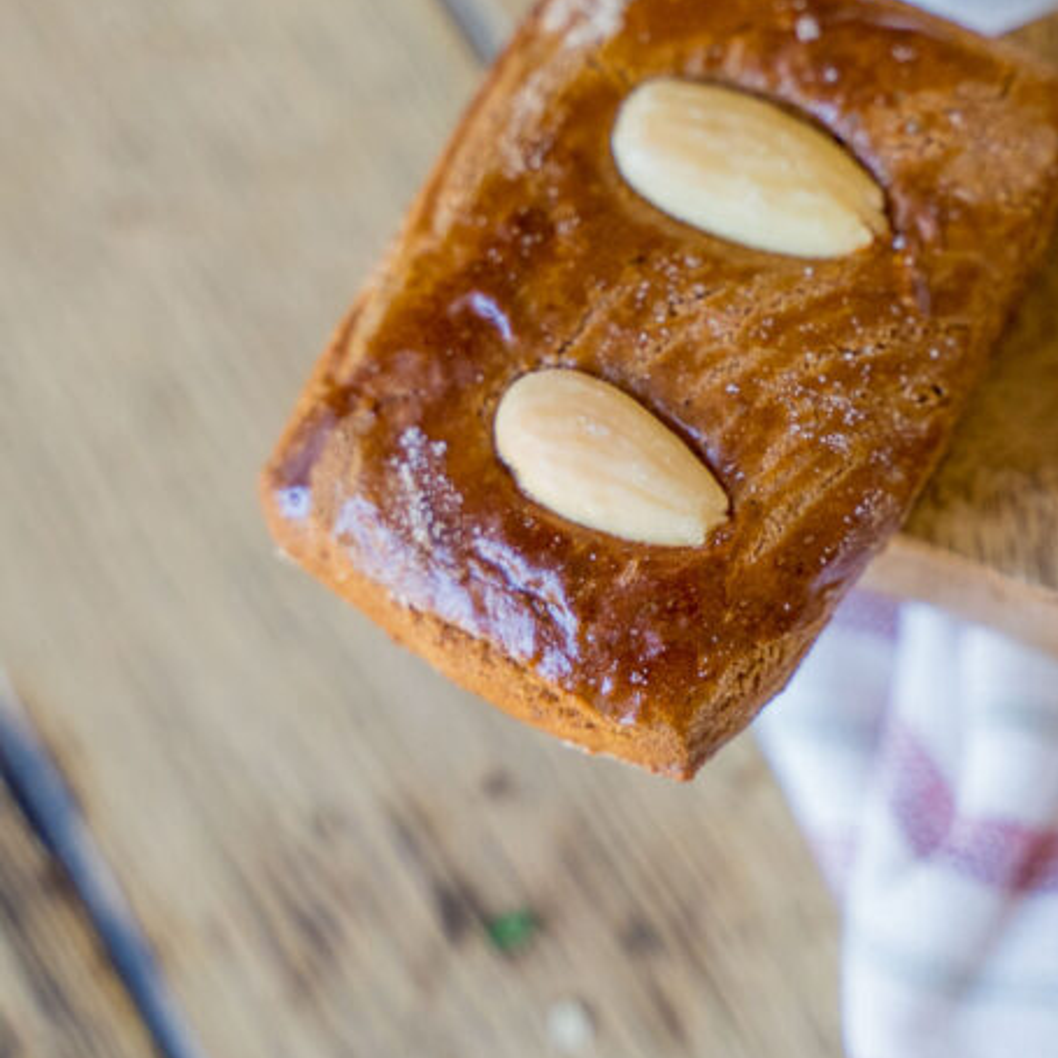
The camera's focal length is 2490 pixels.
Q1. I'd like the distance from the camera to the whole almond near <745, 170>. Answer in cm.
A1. Approximately 19.6 cm

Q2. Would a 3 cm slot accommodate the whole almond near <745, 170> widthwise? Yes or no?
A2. Yes

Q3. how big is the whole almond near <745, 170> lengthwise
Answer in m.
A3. Approximately 0.023 m

